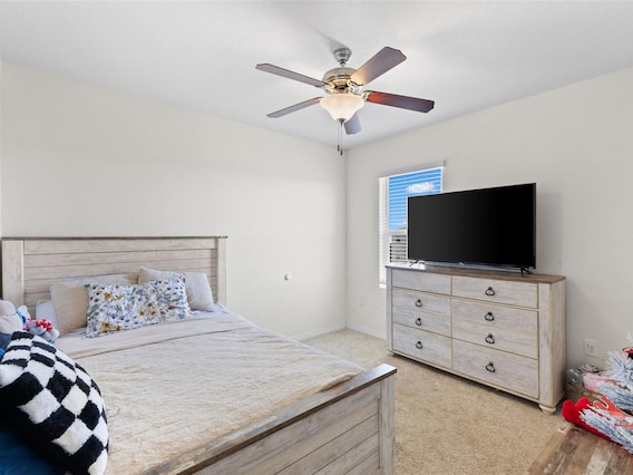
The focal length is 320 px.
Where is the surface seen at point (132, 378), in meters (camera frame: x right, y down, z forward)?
(-0.86, 0.66, 1.51)

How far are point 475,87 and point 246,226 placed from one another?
252 centimetres

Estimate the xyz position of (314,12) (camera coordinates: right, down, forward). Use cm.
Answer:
(-1, -120, 172)

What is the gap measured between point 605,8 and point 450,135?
5.44 feet

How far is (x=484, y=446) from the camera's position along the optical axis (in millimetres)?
1975

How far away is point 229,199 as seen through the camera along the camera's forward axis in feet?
11.2

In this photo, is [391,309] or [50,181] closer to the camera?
[50,181]

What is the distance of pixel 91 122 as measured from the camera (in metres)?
2.65

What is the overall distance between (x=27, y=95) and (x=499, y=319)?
3.99m

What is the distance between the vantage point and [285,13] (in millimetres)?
1730

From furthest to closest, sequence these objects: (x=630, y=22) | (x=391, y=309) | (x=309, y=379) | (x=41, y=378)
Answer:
(x=391, y=309)
(x=630, y=22)
(x=309, y=379)
(x=41, y=378)

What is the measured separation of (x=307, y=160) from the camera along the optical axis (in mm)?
4045

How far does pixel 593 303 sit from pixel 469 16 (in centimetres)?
228

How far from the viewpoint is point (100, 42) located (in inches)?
80.5

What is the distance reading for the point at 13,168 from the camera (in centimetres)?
235

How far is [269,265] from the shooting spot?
3723 millimetres

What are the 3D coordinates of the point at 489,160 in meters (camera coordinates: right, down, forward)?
(1.65, -0.74, 3.05)

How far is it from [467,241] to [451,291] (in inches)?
19.1

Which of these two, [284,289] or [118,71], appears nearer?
[118,71]

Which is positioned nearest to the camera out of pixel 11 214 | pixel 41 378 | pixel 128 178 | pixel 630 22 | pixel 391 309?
pixel 41 378

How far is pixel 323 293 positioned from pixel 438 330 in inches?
63.8

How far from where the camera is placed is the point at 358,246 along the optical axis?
4322mm

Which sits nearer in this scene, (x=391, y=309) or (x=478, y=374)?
(x=478, y=374)
